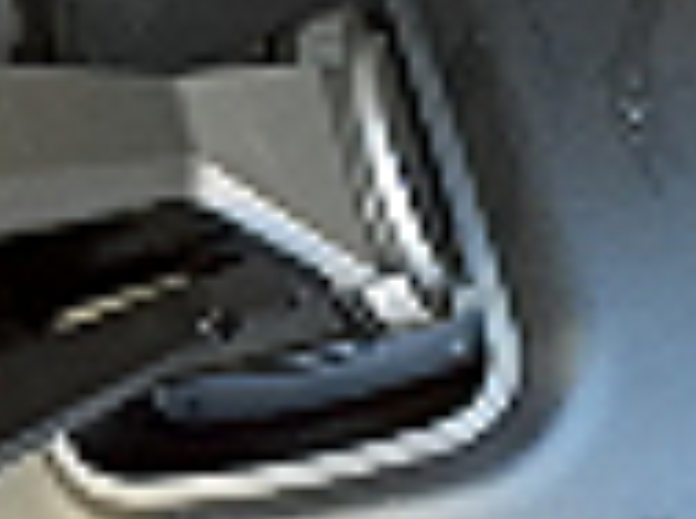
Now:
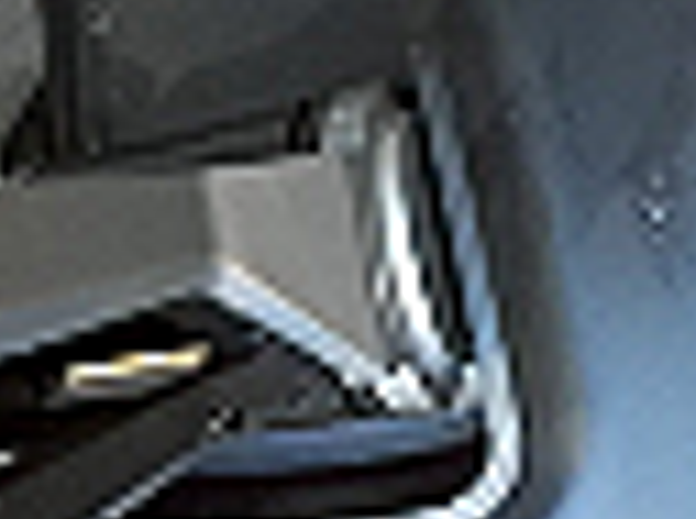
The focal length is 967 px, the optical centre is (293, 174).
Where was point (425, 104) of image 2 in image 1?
[402, 34]
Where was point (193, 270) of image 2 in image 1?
[170, 169]
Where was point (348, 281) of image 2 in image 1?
[328, 187]
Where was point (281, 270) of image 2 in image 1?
[258, 171]
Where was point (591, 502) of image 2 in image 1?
[591, 403]
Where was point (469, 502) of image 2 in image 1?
[471, 414]
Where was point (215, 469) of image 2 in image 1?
[216, 413]
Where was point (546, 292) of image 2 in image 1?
[531, 201]
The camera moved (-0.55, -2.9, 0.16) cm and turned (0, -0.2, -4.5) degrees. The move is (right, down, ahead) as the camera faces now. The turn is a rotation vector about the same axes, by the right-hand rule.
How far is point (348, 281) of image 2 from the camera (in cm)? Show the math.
Same point in image 1: (328, 187)
Lens distortion: small
Without the rotation = (328, 187) rotated by (0, 0.2, 4.5) degrees = (330, 190)
Shift in y = 190 - 281 = -91 px
Pixels from centre = 190 - 174 = 16 px
Depth = (focal length · move down - pixels from centre · move ahead) / shift = (967 · (-2.9) - 16 · 0.16) / (-91) = (-2804.3 - 2.56) / (-91) = -2806.86 / (-91) = 30.8 cm
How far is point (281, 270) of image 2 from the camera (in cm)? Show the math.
Same point in image 1: (258, 171)
Lens distortion: small
Without the rotation = (258, 171) rotated by (0, 0.2, 4.5) degrees = (262, 168)
Shift in y = 168 - 270 = -102 px
Pixels from centre = 168 - 174 = -6 px
Depth = (focal length · move down - pixels from centre · move ahead) / shift = (967 · (-2.9) - (-6) · 0.16) / (-102) = (-2804.3 - (-0.96)) / (-102) = -2803.34 / (-102) = 27.5 cm
